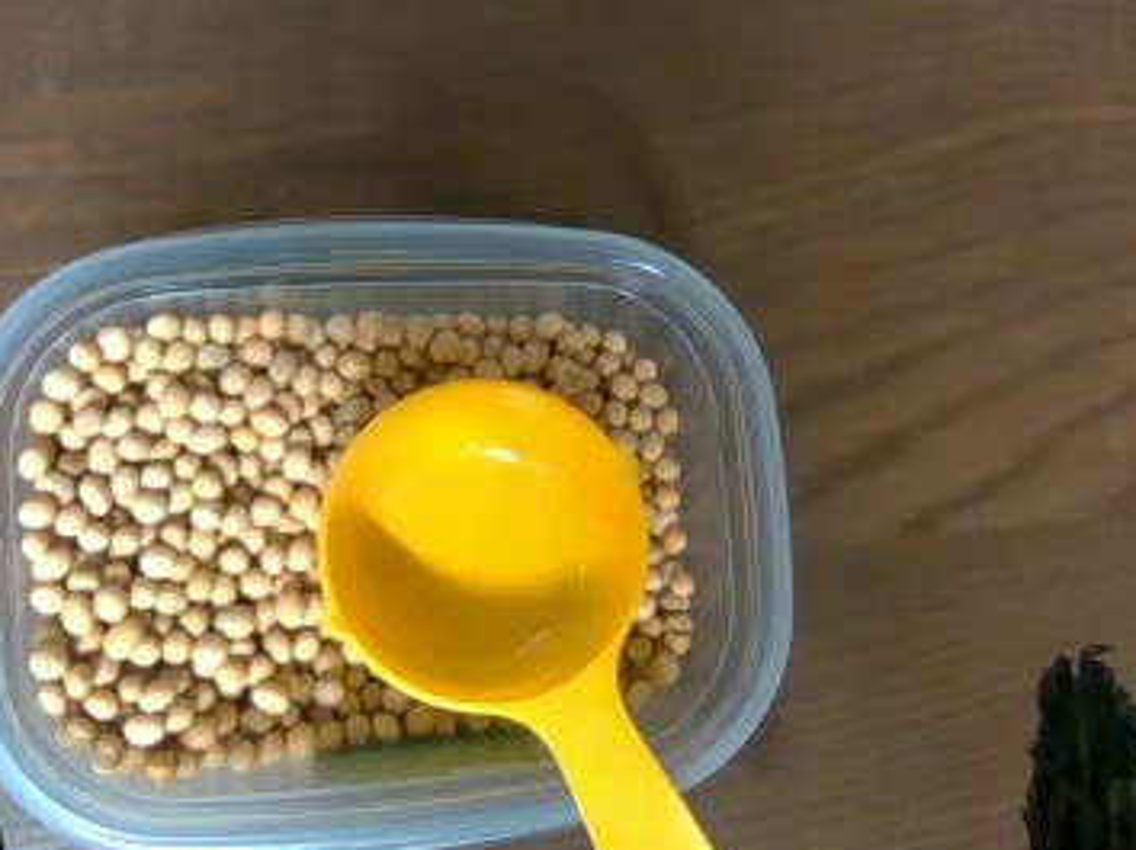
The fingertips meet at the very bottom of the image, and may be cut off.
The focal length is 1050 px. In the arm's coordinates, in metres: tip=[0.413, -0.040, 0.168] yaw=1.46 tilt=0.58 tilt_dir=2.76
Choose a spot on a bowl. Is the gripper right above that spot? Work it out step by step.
Bowl: pixel (431, 797)
Where the gripper would land: (371, 684)
Gap right in the picture ≈ 0.011 m
Gap up in the picture ≈ -0.020 m
Picture right, in the arm's axes = (cos(yaw), sin(yaw)) = (cos(1.46), sin(1.46)) = (0.111, 0.994)
Picture up, in the arm's axes = (-sin(yaw), cos(yaw)) = (-0.994, 0.111)
Move = gap right × picture right + gap up × picture up = 0.011 × (0.111, 0.994) + (-0.020) × (-0.994, 0.111) = (0.021, 0.009) m
Goal = tip + move = (0.413, -0.040) + (0.021, 0.009) = (0.434, -0.031) m
Length of the move = √(0.021² + 0.009²) = 0.023 m
Lined up (within 0.02 m)? 0.023 ≥ 0.02, so no
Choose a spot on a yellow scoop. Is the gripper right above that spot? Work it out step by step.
Yellow scoop: pixel (479, 514)
Where the gripper would land: (371, 684)
Gap right in the picture ≈ 0.020 m
Gap up in the picture ≈ 0.035 m
Picture right, in the arm's axes = (cos(yaw), sin(yaw)) = (cos(1.46), sin(1.46)) = (0.111, 0.994)
Picture up, in the arm's axes = (-sin(yaw), cos(yaw)) = (-0.994, 0.111)
Move = gap right × picture right + gap up × picture up = 0.020 × (0.111, 0.994) + 0.035 × (-0.994, 0.111) = (-0.033, 0.024) m
Goal = tip + move = (0.413, -0.040) + (-0.033, 0.024) = (0.380, -0.016) m
Length of the move = √((-0.033)² + 0.024²) = 0.041 m
Lined up (within 0.02 m)? 0.041 ≥ 0.02, so no
